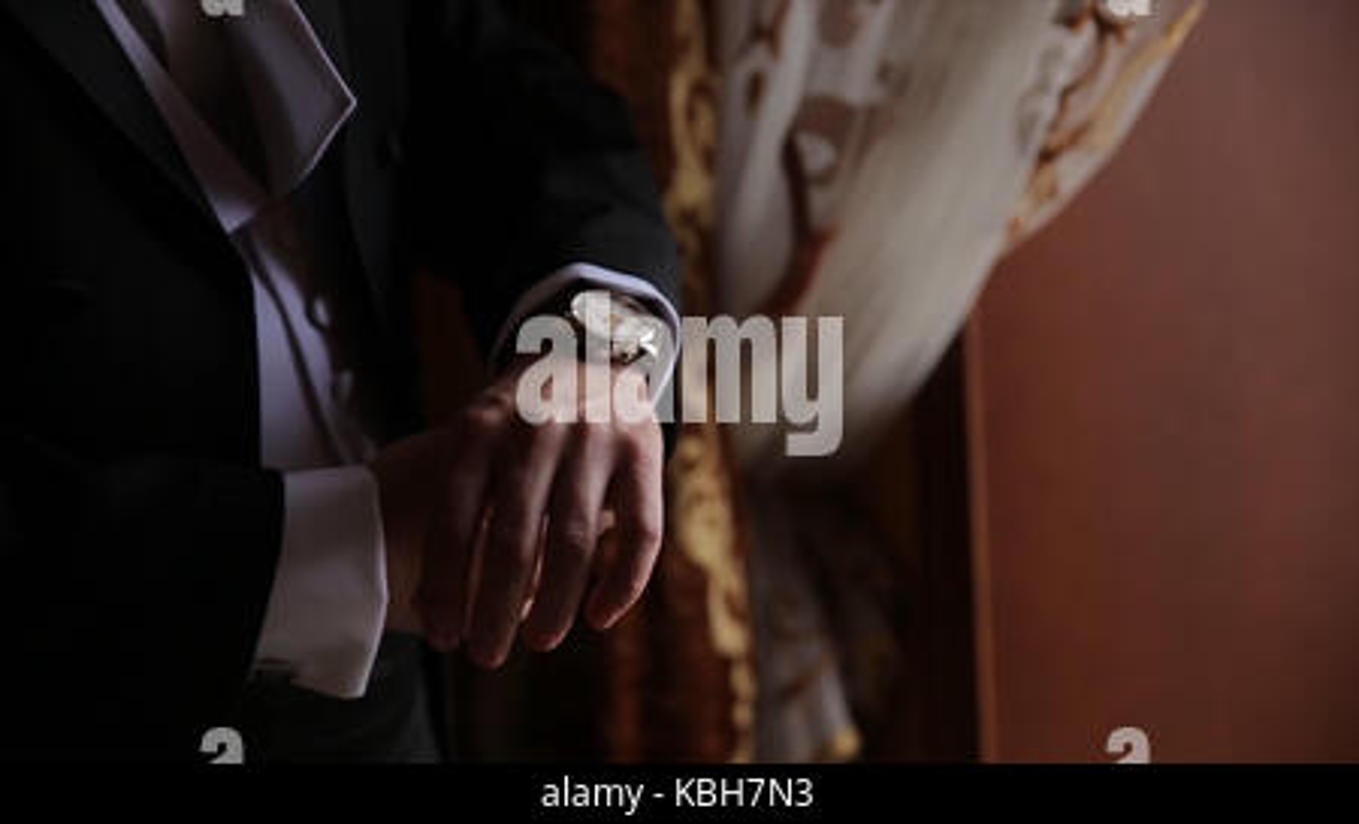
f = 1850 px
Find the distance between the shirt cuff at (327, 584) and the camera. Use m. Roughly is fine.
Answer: about 0.74 m
